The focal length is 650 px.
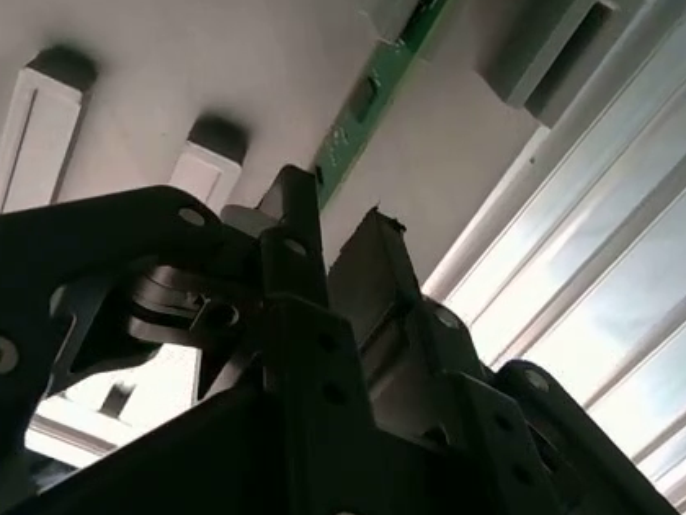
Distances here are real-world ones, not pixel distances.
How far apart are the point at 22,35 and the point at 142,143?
0.043 m

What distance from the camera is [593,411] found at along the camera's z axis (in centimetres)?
26.3

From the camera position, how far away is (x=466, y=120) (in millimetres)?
190

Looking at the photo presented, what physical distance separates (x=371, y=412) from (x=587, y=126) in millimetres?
146

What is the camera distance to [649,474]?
11.21 inches

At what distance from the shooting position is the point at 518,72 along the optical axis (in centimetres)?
16.4

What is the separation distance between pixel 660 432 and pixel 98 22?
25.6 cm

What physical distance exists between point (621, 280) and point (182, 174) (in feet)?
0.498

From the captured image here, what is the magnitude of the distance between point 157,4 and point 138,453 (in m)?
0.135

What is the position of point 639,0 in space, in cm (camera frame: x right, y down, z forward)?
(6.7, -5.9, 15.3)

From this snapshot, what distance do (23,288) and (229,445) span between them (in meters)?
0.033

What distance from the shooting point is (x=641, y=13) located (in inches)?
7.20

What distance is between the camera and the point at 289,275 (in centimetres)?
11.1

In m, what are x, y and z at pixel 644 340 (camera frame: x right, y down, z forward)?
(0.109, 0.030, 0.244)

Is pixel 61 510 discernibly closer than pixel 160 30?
Yes

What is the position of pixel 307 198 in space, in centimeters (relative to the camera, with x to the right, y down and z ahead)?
(-0.8, -1.3, 14.2)

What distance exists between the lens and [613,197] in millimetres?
212

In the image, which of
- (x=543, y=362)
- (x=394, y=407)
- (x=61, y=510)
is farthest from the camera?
(x=543, y=362)

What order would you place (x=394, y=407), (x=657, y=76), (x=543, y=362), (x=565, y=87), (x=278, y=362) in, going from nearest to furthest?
1. (x=278, y=362)
2. (x=394, y=407)
3. (x=565, y=87)
4. (x=657, y=76)
5. (x=543, y=362)

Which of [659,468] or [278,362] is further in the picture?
[659,468]

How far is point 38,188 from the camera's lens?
186mm

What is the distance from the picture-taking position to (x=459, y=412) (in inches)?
3.77

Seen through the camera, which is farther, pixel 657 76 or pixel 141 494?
pixel 657 76
